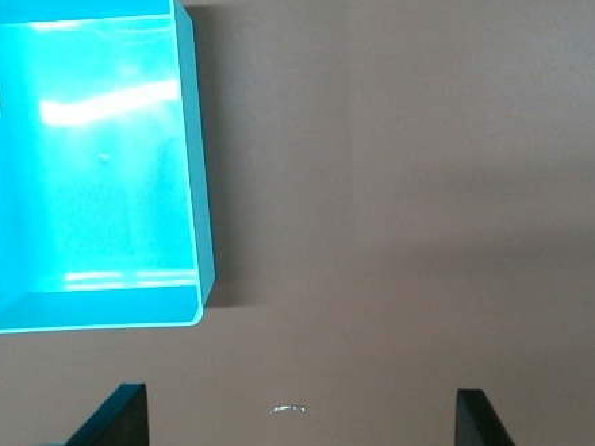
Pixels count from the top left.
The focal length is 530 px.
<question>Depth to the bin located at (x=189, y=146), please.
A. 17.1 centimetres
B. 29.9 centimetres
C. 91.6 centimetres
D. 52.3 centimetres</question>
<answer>D</answer>
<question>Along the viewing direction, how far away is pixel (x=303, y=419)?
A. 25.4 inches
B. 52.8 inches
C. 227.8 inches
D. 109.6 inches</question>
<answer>A</answer>
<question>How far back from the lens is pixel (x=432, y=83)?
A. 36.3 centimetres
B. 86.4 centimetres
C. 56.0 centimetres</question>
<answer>C</answer>
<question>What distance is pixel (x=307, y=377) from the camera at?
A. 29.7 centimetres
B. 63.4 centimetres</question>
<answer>B</answer>
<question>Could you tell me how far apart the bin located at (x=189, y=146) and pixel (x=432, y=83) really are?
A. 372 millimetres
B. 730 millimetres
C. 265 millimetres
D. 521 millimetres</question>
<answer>C</answer>
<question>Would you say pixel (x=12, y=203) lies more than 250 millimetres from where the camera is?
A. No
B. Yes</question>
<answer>B</answer>
